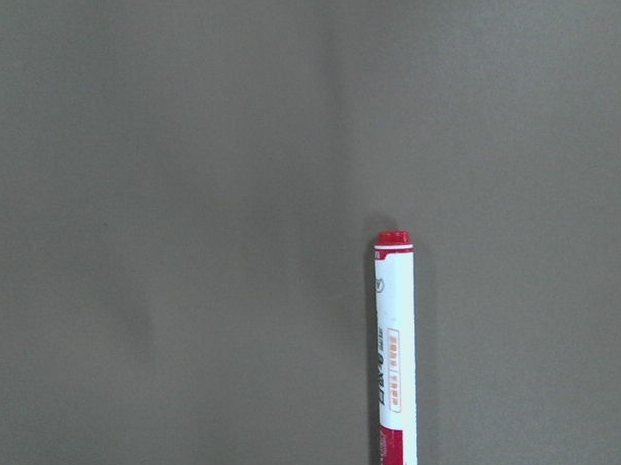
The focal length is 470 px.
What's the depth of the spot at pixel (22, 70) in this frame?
Around 0.205 m.
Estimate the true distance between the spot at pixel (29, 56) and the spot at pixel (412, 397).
Around 0.219 m.
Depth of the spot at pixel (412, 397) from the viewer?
Around 0.197 m.
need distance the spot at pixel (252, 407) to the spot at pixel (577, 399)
Around 0.145 m.
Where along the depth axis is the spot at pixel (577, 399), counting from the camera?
Around 0.210 m.
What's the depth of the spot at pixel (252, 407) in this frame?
Around 0.209 m.
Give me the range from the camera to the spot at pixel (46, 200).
Around 0.206 m.
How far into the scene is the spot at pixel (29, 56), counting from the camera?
Around 0.204 m.
